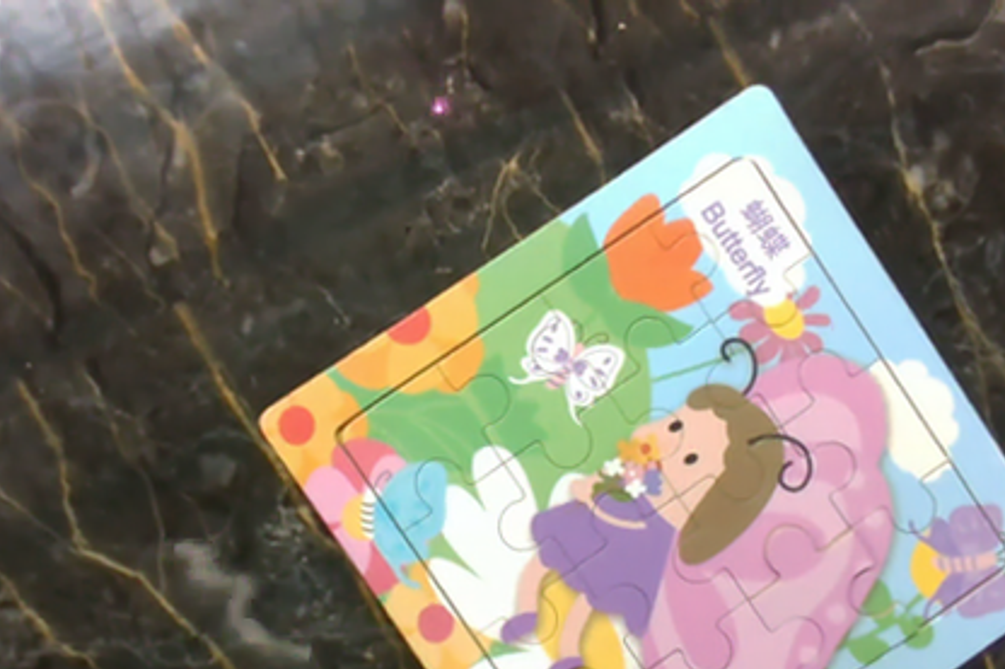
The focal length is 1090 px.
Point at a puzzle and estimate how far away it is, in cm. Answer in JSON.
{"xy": [658, 481], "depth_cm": 26.6}
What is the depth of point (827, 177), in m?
0.271
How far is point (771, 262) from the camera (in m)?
0.267
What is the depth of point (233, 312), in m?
0.260
